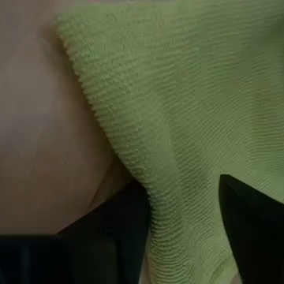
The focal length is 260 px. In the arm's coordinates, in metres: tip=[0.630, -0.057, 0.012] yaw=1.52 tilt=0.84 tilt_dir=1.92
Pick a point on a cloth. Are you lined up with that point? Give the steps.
Cloth: at (211, 118)
Going straight down, the gripper lands at: (180, 187)
Error right in the image ≈ 0.026 m
Error up in the image ≈ 0.030 m
Image right, in the arm's axes = (cos(yaw), sin(yaw)) = (cos(1.52), sin(1.52)) = (0.051, 0.999)
Image up, in the arm's axes = (-sin(yaw), cos(yaw)) = (-0.999, 0.051)
Move = error right × image right + error up × image up = 0.026 × (0.051, 0.999) + 0.030 × (-0.999, 0.051) = (-0.029, 0.028) m
New position = tip + move = (0.630, -0.057) + (-0.029, 0.028) = (0.601, -0.029) m
Length of the move = √((-0.029)² + 0.028²) = 0.040 m
Lined up (within 0.02 m)? 0.040 ≥ 0.02, so no
